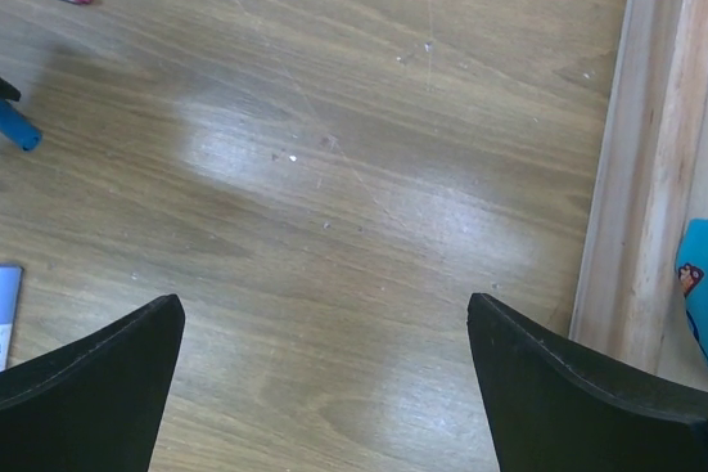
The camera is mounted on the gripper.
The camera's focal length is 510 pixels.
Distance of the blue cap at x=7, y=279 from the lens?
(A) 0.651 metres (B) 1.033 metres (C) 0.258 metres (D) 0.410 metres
C

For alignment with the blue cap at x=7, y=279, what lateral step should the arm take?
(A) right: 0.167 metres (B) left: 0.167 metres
B

